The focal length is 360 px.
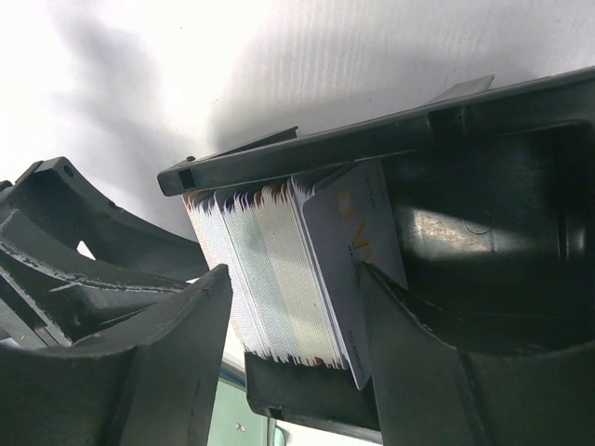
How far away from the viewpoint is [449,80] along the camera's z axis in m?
0.155

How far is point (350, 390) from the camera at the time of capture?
0.164 m

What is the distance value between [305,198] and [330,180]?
0.013m

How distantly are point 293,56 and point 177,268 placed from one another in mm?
156

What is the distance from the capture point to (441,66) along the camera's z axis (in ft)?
0.507

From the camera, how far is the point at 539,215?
0.500 feet

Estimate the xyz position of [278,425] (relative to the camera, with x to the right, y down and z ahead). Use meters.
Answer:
(-0.017, 0.179, 0.319)

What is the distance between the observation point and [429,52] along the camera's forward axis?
155 mm

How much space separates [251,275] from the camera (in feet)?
0.555

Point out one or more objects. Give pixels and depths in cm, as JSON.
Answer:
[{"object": "credit cards", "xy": [279, 279], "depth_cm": 16.5}]

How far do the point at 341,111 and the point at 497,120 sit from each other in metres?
0.109

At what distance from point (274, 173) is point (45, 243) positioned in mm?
128

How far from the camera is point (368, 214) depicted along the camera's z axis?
164 mm

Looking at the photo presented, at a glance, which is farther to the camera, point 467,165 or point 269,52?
point 269,52

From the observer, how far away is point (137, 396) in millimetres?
62

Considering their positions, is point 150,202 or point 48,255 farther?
point 150,202

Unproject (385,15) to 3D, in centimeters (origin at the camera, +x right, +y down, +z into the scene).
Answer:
(3.8, -9.1, 15.7)

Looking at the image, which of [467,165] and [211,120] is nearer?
[467,165]
